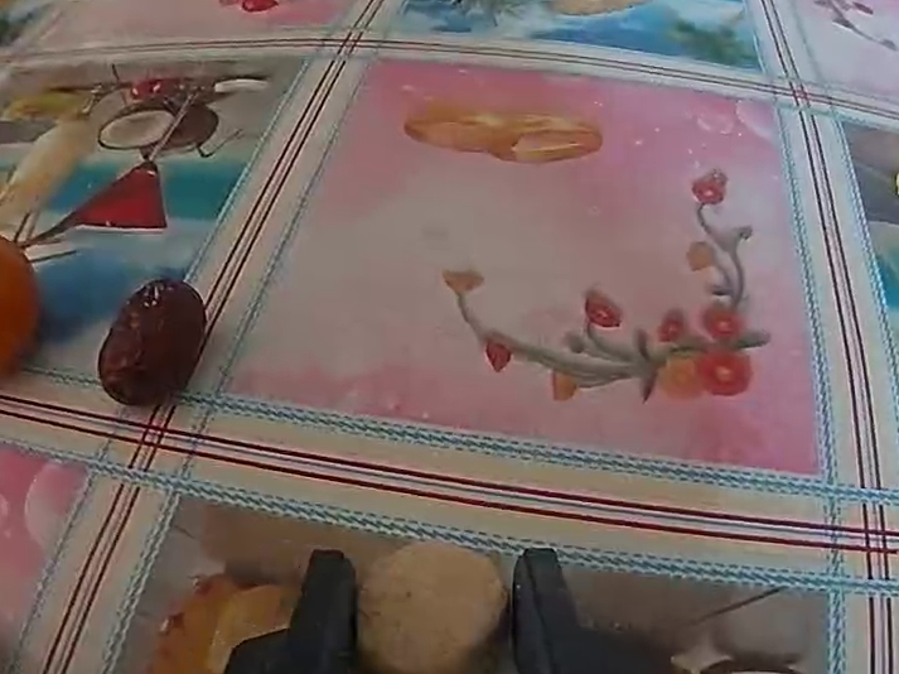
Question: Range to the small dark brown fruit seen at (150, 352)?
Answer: 14.9 cm.

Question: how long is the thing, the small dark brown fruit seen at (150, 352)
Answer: 2.8 cm.

